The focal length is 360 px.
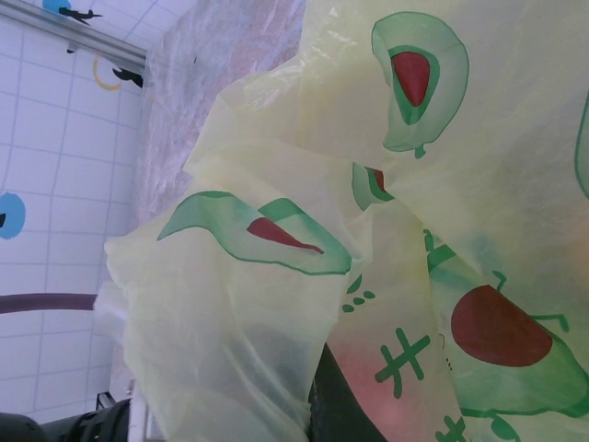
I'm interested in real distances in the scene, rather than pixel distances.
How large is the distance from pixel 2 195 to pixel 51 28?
0.329 meters

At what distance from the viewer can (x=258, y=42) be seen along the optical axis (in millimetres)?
422

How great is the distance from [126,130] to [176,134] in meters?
0.284

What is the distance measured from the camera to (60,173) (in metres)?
0.706

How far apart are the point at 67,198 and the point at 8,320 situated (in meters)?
0.247

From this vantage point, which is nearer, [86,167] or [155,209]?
[155,209]

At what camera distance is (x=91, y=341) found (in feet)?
2.435

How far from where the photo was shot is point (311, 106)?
18.8cm

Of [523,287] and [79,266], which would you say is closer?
[523,287]

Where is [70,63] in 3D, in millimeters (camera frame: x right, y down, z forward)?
(-458, -319, 716)

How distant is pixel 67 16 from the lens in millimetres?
678

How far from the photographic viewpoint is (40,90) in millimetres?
686

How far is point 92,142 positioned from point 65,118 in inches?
2.49

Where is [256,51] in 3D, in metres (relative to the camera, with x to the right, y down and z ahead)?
(-0.049, -0.200, 0.422)

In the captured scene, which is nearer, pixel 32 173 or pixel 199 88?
pixel 199 88

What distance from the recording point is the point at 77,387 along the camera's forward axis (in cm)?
72.6

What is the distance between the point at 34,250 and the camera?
679 millimetres

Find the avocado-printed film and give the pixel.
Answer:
(277, 231)
